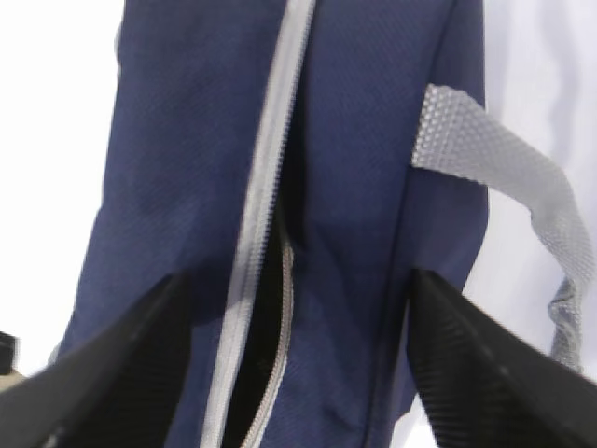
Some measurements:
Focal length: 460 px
Along the depth axis, pixel (568,95) lies beyond pixel (201,311) by 169 millimeters.
From where the picture was taken, pixel (196,193) is about 114 millimeters away.
As the crow flies, pixel (201,311) to pixel (446,312) is 62 millimeters.
The depth of pixel (446,312) is 96 millimeters.
From the camera's viewpoint, the farther of pixel (77,363) and pixel (506,66) is pixel (506,66).
From the viewpoint of this photo, pixel (54,287) is 407 millimeters away.
The distance separating pixel (54,287) and pixel (196,193) is roughly 357 millimeters.
Pixel (77,363) lies at a distance from pixel (506,66) of about 304 millimeters.
